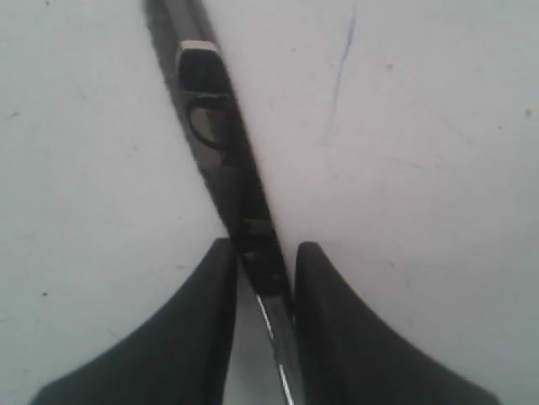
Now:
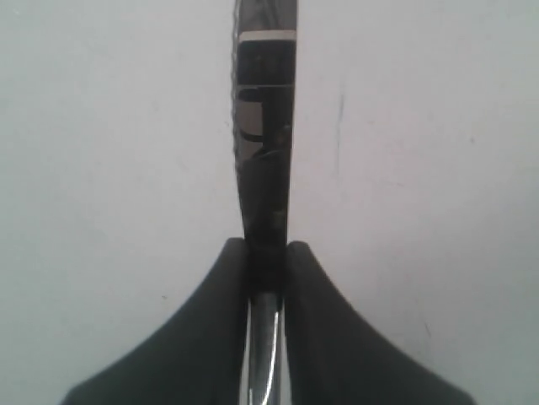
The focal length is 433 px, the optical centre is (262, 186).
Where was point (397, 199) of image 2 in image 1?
[412, 166]
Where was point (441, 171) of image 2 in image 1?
[485, 130]
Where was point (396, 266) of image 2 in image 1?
[393, 262]
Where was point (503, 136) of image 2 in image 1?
out of view
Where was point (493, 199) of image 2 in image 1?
out of view
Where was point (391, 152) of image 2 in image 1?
[415, 91]
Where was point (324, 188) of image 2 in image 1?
[304, 138]
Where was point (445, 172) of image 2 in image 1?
[490, 132]
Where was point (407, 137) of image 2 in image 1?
[444, 69]
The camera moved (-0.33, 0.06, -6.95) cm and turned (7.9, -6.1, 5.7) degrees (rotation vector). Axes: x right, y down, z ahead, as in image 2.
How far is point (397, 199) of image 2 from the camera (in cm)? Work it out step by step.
In image 1: (412, 166)
Lens distortion: small
With the camera's turn undone = (412, 166) rotated by (-7.9, 6.1, -5.7) degrees = (466, 208)
Disparity in x = 466 - 397 = 69 px
Pixels from centre = 466 - 262 = 204 px
Depth = (focal length * move right - pixels from centre * move ahead) / disparity = (433 * (-0.33) - 204 * (-6.95)) / 69 = (-142.89 - (-1417.8)) / 69 = 1274.91 / 69 = 18.5 cm
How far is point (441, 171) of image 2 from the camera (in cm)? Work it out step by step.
In image 1: (485, 130)
Lens distortion: small
With the camera's turn undone = (485, 130) rotated by (-7.9, 6.1, -5.7) degrees = (539, 163)
Disparity in x = 539 - 441 = 98 px
Pixels from centre = 539 - 262 = 277 px
Depth = (focal length * move right - pixels from centre * move ahead) / disparity = (433 * (-0.33) - 277 * (-6.95)) / 98 = (-142.89 - (-1925.15)) / 98 = 1782.26 / 98 = 18.2 cm
